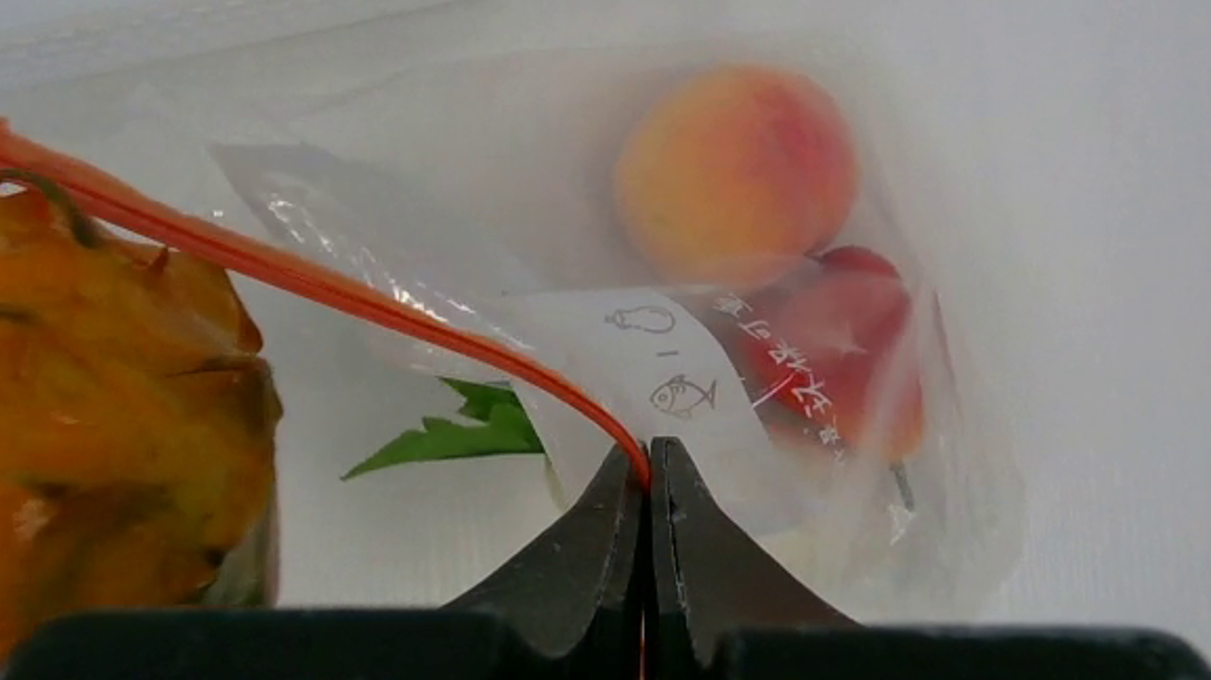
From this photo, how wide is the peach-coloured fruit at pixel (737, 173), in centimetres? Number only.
9.9
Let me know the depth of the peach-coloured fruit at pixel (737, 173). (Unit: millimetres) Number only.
318
